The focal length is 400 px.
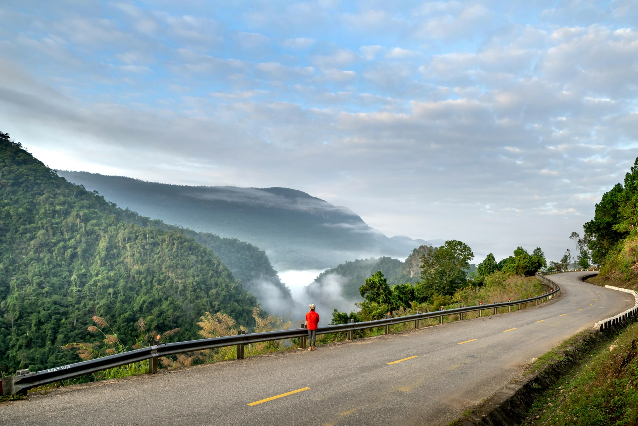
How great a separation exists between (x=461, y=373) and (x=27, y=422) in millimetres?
8855

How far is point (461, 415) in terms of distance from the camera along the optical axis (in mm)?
6953

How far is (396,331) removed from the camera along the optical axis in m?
18.7

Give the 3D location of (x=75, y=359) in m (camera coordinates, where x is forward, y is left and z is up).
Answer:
(64.25, 38.77, -23.35)

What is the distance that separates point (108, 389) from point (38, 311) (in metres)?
86.5

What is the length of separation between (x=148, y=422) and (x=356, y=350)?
7.62 metres

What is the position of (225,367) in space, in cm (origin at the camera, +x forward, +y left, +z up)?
(999, 233, -381)

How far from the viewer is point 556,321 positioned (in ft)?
70.0

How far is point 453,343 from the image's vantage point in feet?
46.9

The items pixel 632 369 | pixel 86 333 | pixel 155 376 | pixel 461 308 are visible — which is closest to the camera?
pixel 632 369

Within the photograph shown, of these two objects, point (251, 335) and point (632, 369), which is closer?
point (632, 369)

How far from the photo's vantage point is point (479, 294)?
4788cm

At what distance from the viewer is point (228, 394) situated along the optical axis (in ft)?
25.1

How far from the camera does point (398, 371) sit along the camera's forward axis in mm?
10023

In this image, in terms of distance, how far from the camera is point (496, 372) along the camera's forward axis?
1016cm

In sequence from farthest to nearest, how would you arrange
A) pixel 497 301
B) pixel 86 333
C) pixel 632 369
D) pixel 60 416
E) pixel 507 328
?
pixel 86 333, pixel 497 301, pixel 507 328, pixel 632 369, pixel 60 416

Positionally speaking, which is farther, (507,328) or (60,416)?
(507,328)

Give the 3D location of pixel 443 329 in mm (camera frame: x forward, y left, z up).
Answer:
(17859, -5540, -5164)

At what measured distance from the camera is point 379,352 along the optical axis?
12312mm

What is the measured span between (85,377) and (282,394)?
123 ft

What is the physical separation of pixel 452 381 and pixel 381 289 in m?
48.6

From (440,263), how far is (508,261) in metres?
13.6

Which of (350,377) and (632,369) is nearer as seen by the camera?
(632,369)
